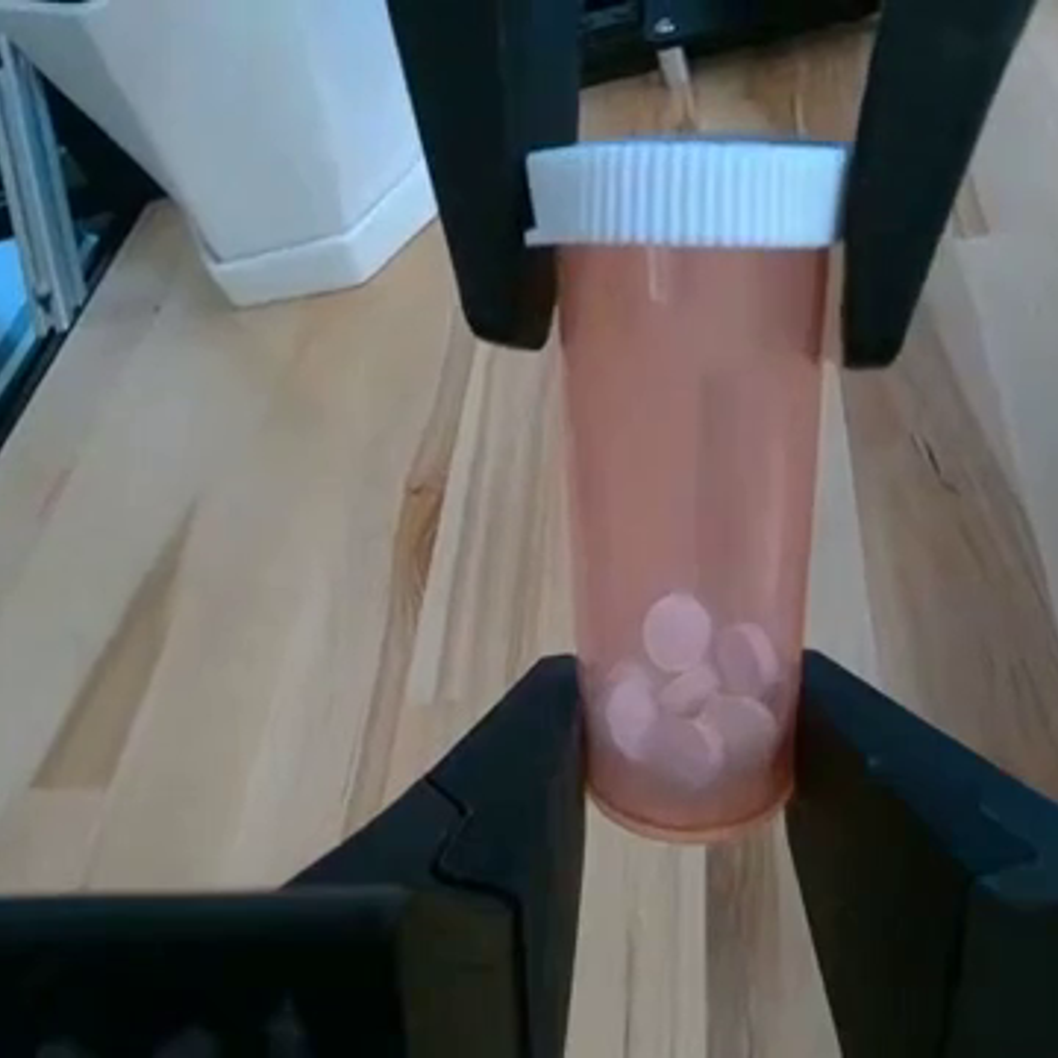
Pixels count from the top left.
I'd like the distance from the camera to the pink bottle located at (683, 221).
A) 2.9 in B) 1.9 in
A)
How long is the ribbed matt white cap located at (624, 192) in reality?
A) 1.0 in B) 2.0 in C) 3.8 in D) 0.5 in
A)
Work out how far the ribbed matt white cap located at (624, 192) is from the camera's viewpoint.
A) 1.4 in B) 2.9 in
B)
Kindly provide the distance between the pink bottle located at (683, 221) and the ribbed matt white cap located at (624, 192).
0.2 in.
